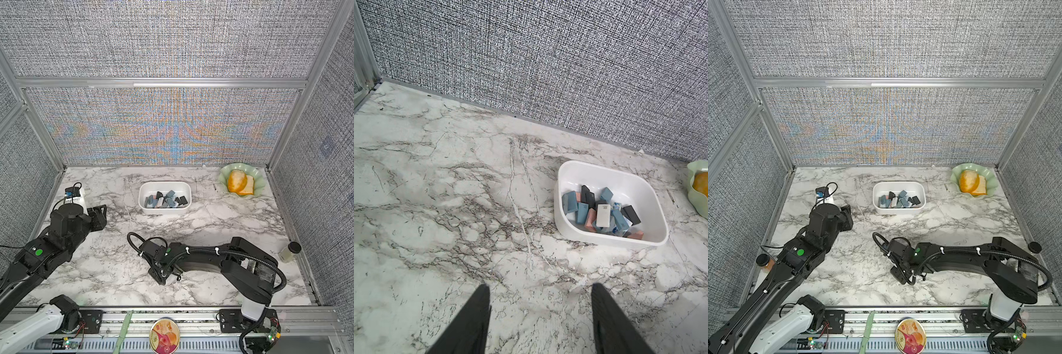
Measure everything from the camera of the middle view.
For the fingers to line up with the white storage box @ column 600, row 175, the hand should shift 15.0 cm right.
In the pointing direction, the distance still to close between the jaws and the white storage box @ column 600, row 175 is 36.0 cm.
